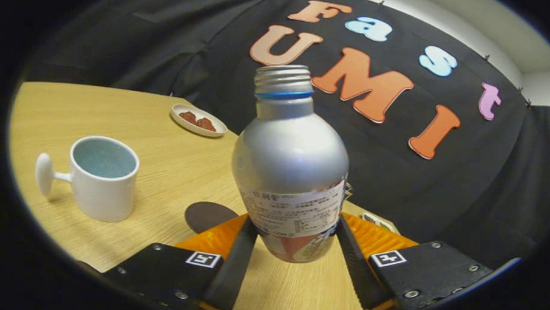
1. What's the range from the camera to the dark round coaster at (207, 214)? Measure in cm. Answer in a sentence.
The dark round coaster at (207, 214) sits 32 cm from the camera.
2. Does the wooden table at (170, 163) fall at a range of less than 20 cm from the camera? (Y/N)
N
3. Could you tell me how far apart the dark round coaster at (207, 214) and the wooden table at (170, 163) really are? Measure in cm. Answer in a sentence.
The actual distance between the dark round coaster at (207, 214) and the wooden table at (170, 163) is close to 16 cm.
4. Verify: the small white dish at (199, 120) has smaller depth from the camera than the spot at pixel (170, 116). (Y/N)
N
